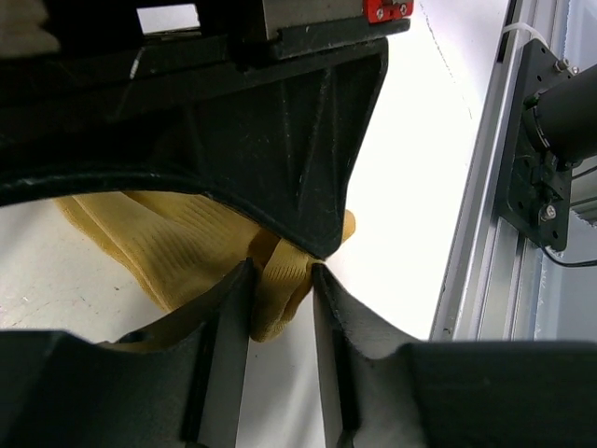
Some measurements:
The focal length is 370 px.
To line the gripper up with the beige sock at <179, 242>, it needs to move 4.0 cm left.
